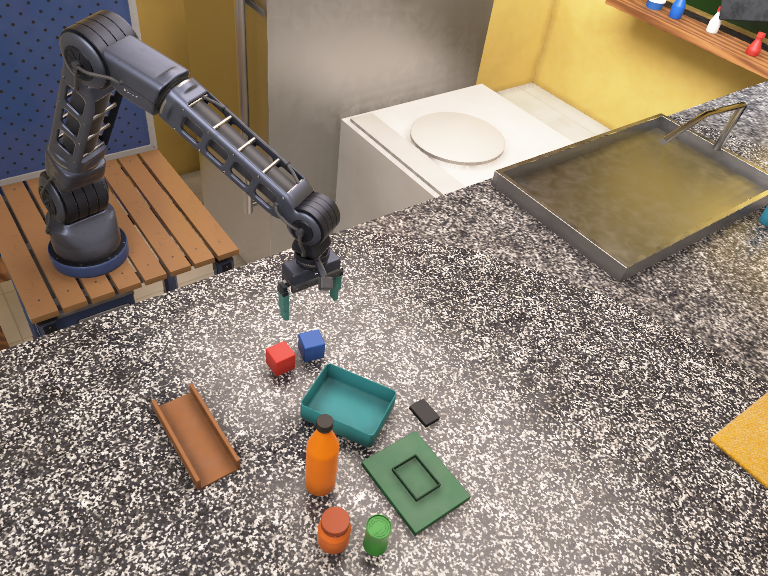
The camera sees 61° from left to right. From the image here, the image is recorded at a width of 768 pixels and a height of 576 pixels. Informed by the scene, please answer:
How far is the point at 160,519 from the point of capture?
1188 millimetres

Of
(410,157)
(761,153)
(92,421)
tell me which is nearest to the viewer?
(92,421)

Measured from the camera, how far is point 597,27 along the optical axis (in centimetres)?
426.4

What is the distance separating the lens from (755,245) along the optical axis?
2032 millimetres

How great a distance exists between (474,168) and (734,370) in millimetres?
1078

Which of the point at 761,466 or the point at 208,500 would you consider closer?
the point at 208,500

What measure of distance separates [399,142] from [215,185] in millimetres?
1105

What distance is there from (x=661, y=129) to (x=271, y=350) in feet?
6.160

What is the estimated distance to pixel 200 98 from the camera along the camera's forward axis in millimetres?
1173

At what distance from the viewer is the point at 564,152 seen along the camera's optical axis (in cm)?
223.9

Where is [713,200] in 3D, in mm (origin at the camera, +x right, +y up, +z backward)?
(1115, 296, -2190)

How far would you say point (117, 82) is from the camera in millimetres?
1163

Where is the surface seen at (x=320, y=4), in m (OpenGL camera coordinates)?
(-0.214, 0.955, -2.180)

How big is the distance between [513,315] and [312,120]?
1219 millimetres

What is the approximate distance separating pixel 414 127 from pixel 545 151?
502 mm

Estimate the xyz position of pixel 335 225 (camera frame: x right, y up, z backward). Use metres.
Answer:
(-0.091, 0.118, -1.221)

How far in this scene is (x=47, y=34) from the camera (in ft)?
5.829

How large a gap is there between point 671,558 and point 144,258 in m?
1.461

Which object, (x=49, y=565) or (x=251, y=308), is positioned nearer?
(x=49, y=565)

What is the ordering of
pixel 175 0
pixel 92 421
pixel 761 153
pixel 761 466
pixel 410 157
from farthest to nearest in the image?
1. pixel 175 0
2. pixel 761 153
3. pixel 410 157
4. pixel 761 466
5. pixel 92 421

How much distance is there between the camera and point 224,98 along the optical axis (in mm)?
2604

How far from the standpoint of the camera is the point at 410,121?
8.182 ft

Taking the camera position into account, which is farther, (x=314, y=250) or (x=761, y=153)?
(x=761, y=153)
